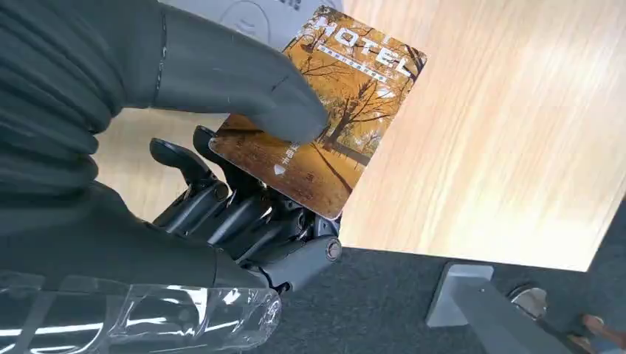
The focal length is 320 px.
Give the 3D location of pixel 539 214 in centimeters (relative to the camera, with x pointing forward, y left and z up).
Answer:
(34.2, -24.5, -3.8)

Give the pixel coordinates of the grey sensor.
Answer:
[250,8]

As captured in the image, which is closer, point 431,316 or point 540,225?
point 540,225

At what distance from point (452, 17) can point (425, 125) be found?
0.083 meters

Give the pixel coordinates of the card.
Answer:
[332, 110]

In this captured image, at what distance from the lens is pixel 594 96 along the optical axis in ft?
1.047

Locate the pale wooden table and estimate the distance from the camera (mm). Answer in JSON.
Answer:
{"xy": [502, 133], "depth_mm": 290}

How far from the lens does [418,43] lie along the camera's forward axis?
23.5 cm

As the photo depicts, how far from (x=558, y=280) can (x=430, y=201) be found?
2046mm

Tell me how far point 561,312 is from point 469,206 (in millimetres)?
2218

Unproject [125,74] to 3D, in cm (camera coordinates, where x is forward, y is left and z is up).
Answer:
(7.6, 4.5, 2.5)

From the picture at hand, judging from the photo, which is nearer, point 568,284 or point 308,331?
point 308,331

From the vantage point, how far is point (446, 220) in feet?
0.970

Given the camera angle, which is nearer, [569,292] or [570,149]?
[570,149]

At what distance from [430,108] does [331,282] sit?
1.059 meters

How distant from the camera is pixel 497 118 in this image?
0.928ft

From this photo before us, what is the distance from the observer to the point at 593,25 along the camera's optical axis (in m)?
0.291

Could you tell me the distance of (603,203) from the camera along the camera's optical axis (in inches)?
14.79

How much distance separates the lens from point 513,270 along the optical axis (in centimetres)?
159.8

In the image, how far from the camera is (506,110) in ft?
0.931
